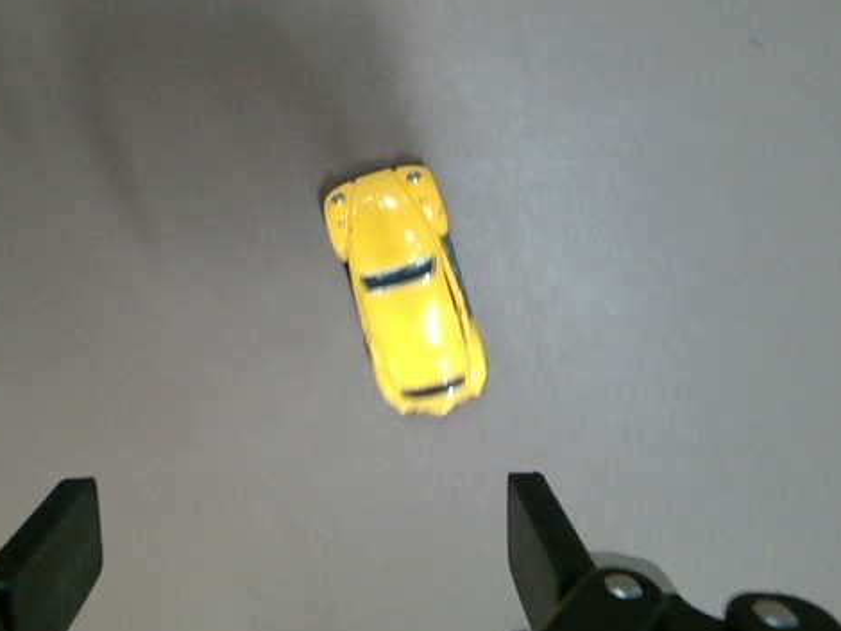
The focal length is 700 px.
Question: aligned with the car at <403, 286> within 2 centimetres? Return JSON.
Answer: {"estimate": false}

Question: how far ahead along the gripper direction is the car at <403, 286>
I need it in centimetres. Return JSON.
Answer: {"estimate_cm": 8.3}

